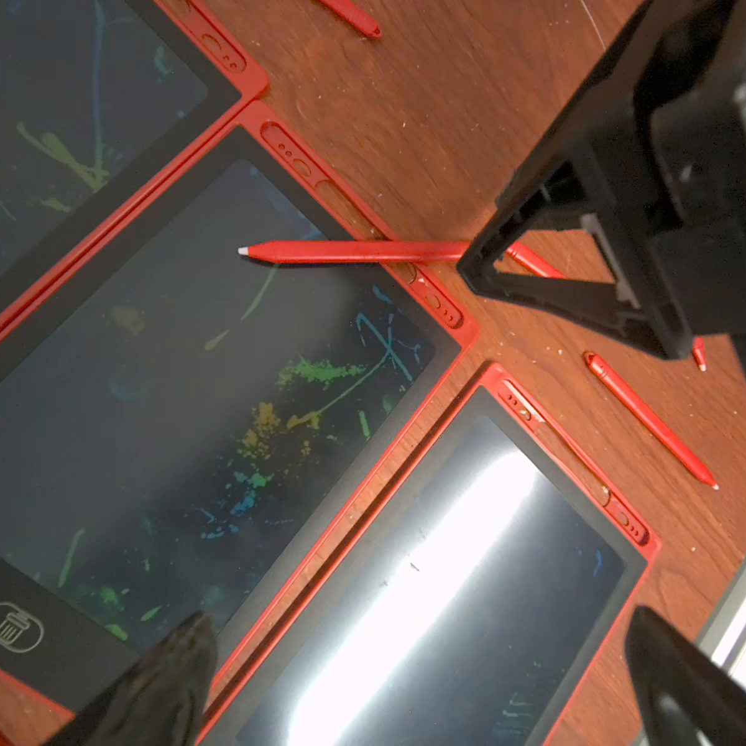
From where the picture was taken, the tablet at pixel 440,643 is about 0.198 m away.
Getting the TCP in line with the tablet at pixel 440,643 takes 0.007 m to the right and 0.104 m down.
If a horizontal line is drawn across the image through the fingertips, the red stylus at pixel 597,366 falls above it.
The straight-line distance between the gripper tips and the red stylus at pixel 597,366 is 0.174 m.
